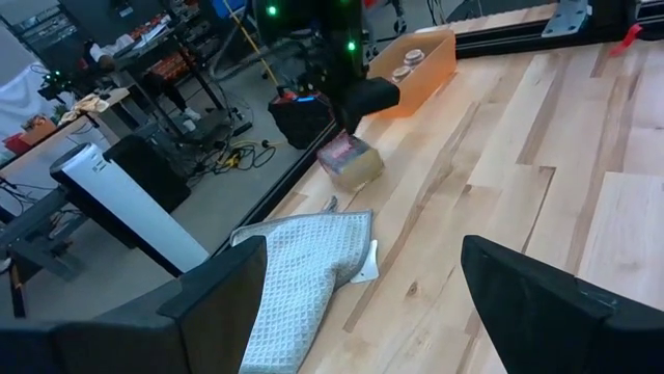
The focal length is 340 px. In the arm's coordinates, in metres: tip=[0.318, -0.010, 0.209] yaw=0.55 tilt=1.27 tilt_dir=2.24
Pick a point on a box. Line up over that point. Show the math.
Box: pixel (351, 159)
Going straight down, the gripper lands: below the image
Error right in the image ≈ -0.055 m
Error up in the image ≈ 0.337 m
Image right, in the arm's axes = (cos(yaw), sin(yaw)) = (cos(0.55), sin(0.55)) = (0.853, 0.523)
Image up, in the arm's axes = (-sin(yaw), cos(yaw)) = (-0.523, 0.853)
Move = error right × image right + error up × image up = -0.055 × (0.853, 0.523) + 0.337 × (-0.523, 0.853) = (-0.223, 0.259) m
Target = tip + move = (0.318, -0.010) + (-0.223, 0.259) = (0.095, 0.249) m
Distance to move = √((-0.223)² + 0.259²) = 0.342 m
Lined up already (within 0.02 m)? 0.342 ≥ 0.02, so no
